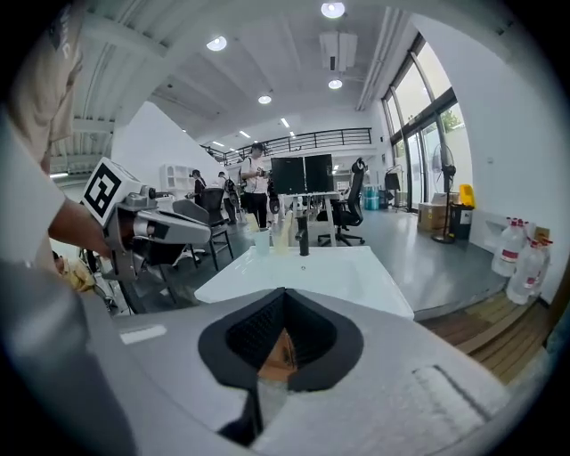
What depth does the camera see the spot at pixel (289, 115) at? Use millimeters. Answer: 5296
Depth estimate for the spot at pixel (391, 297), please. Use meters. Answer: 0.259
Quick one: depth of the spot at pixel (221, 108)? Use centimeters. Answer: 499.2
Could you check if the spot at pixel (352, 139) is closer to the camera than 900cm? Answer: yes
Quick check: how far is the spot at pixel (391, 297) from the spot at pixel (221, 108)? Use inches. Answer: 324.9
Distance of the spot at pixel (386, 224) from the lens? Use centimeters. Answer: 241.0
